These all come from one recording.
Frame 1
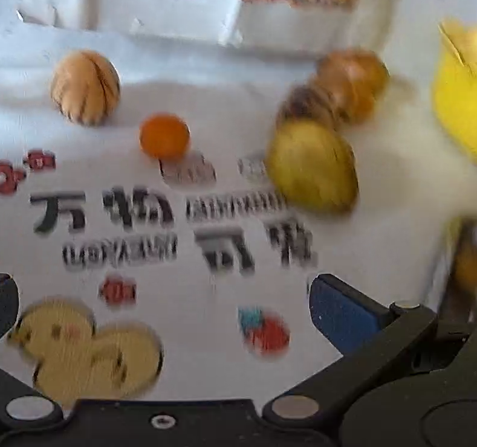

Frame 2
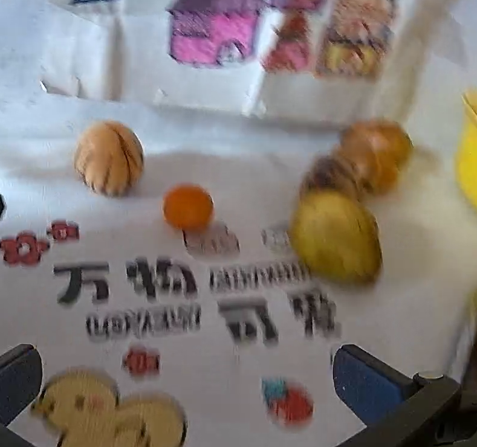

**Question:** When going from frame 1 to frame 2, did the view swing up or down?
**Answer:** up

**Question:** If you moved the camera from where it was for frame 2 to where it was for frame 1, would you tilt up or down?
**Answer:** down

